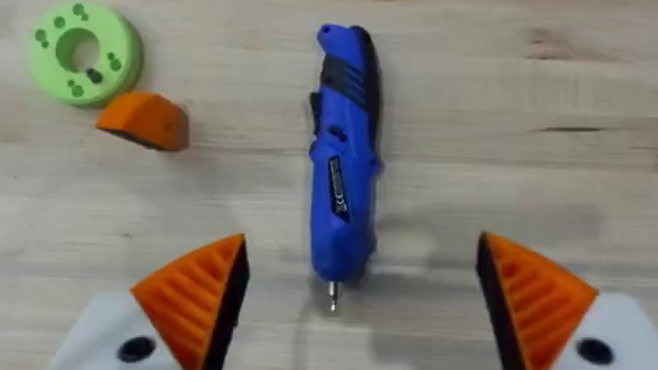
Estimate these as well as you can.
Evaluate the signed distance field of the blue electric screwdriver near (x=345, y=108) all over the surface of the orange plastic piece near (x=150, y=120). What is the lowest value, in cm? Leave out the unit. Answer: 10.9
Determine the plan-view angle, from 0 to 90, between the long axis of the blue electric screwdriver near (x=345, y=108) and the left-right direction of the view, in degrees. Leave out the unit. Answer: 90
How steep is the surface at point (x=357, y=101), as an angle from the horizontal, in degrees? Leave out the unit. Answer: 13
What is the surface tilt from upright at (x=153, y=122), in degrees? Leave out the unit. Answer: 5
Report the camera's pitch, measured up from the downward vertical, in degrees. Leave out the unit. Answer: 8
